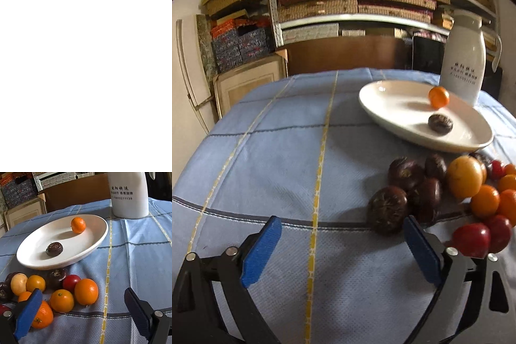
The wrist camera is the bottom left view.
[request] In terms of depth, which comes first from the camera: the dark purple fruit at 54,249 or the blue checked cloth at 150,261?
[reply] The blue checked cloth.
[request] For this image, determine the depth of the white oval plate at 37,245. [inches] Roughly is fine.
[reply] Roughly 14 inches.
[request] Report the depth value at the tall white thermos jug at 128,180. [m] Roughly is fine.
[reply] Roughly 0.29 metres.
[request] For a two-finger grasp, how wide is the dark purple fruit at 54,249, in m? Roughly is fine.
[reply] Roughly 0.04 metres.
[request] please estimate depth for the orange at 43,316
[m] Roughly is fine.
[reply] Roughly 0.14 metres.
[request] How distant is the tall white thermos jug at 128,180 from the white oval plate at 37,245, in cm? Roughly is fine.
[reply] Roughly 35 centimetres.
